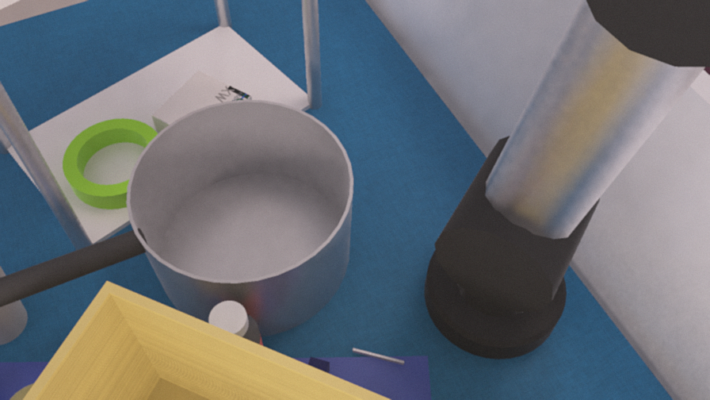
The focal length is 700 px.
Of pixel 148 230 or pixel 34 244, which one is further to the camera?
pixel 34 244

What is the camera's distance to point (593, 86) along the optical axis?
1.285ft

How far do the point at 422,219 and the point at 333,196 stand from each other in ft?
0.321

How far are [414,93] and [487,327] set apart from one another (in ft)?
1.065

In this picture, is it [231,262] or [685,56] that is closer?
[685,56]

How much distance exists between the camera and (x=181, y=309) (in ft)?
2.179

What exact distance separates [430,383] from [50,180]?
1.252 ft

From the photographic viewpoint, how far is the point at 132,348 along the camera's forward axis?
0.565 m

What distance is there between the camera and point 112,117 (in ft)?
2.660

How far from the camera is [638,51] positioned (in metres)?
0.341

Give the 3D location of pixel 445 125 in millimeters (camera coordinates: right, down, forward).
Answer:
(105, -87, 818)

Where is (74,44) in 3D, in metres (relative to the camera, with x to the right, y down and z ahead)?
(-0.354, -0.196, 0.887)

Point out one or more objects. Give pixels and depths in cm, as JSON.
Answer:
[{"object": "pot", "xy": [230, 216], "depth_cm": 73.8}]

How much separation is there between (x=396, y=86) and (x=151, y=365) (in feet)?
1.421

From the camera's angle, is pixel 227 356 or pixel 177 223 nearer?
pixel 227 356

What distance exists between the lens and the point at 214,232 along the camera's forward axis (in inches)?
28.59

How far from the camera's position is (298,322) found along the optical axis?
66.8cm

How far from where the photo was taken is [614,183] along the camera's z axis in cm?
62.3
